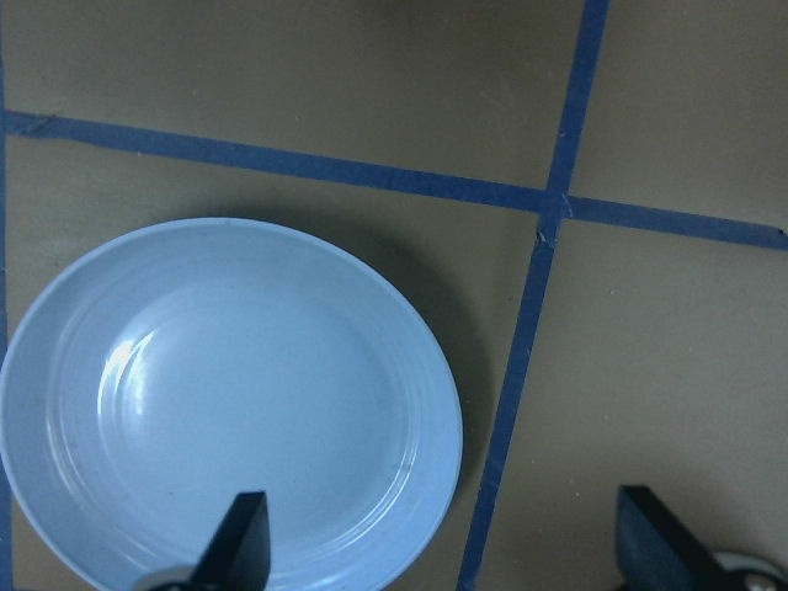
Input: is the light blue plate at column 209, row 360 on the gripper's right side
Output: Nope
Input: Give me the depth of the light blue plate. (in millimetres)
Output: The camera is 260 mm from the light blue plate.
